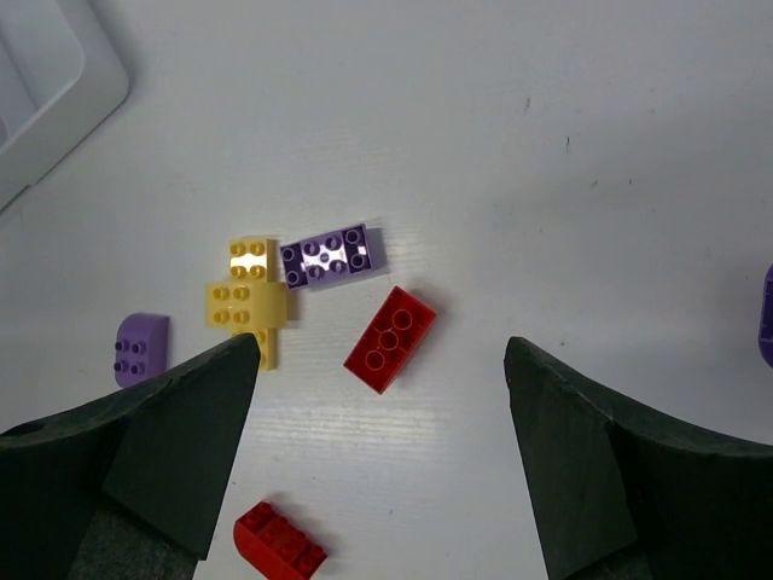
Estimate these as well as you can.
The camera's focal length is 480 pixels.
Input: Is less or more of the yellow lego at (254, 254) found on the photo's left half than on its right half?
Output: More
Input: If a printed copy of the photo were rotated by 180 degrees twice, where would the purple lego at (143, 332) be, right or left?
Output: Left
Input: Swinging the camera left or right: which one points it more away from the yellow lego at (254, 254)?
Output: Right
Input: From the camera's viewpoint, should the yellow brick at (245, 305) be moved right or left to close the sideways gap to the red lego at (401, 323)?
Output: Right
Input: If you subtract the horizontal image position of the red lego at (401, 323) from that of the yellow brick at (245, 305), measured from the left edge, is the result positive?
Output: No
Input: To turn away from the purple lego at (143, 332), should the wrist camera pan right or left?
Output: Right
